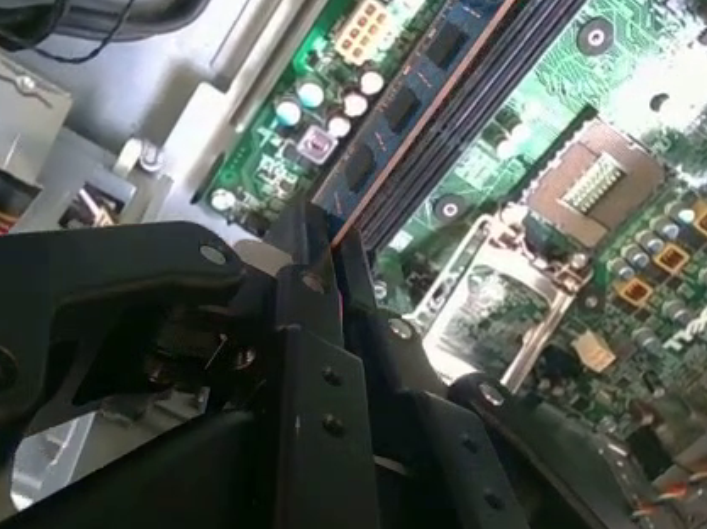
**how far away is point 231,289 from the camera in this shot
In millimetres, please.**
107

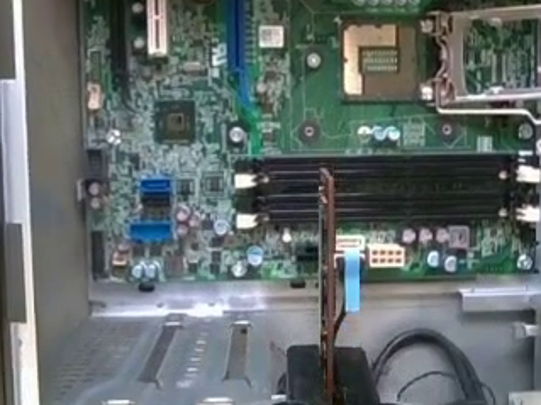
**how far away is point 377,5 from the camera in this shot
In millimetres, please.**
356

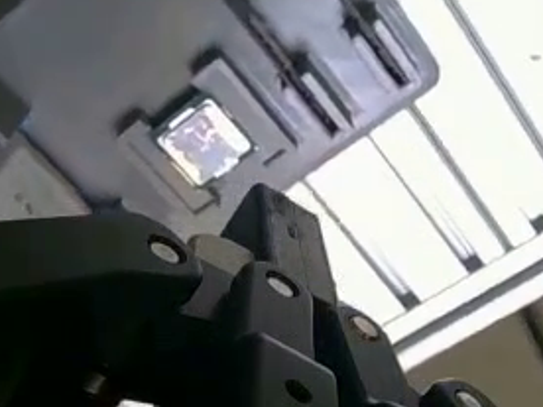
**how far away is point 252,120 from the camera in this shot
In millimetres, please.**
356

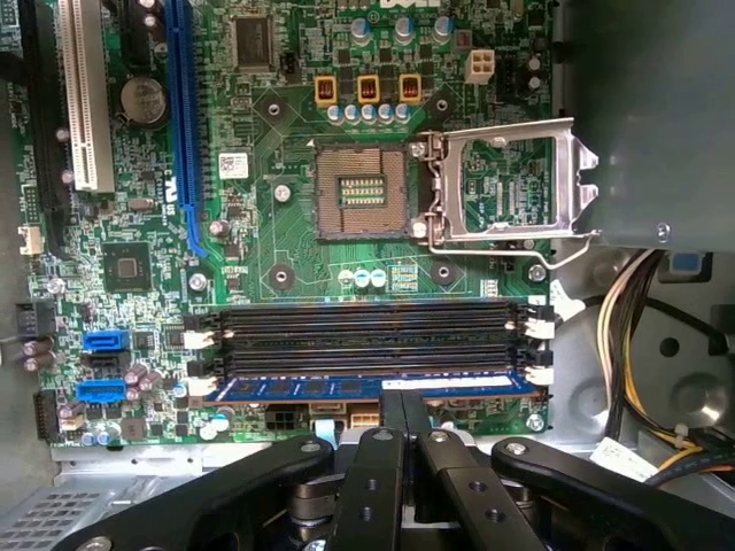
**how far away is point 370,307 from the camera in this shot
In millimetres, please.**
207

